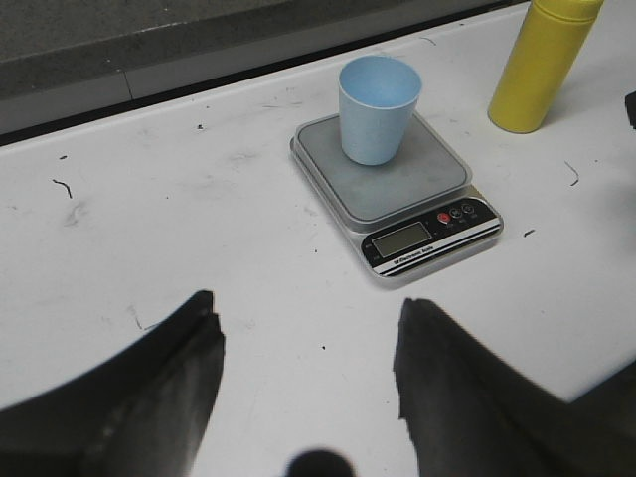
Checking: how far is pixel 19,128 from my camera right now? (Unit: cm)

53.8cm, roughly.

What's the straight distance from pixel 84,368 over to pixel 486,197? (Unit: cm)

It's about 40.7cm.

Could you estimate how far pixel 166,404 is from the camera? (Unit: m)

It's roughly 0.083m from the lens.

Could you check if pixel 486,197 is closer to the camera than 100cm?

Yes.

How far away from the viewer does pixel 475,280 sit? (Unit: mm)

Close to 450mm.

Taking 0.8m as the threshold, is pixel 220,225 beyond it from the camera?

No.

